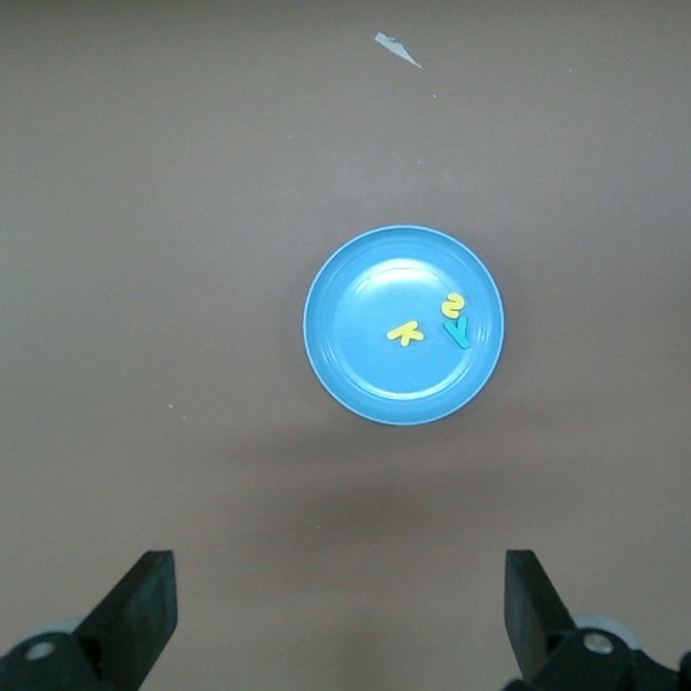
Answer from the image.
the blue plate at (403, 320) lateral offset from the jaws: 1.4 inches right
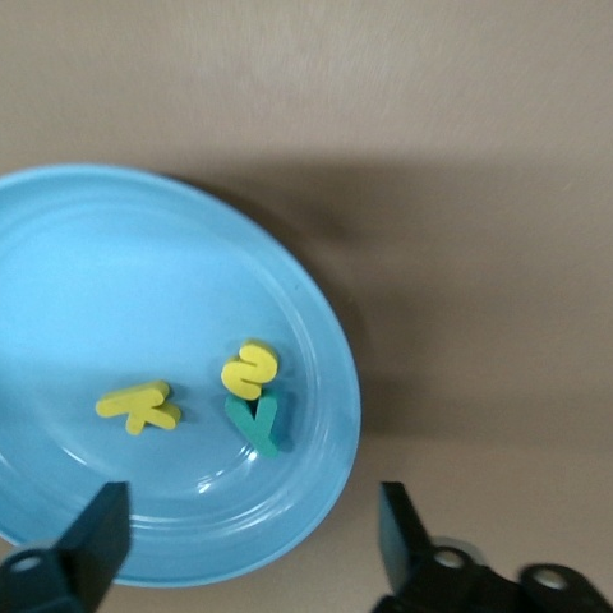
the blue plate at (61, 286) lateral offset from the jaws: 3.2 inches left
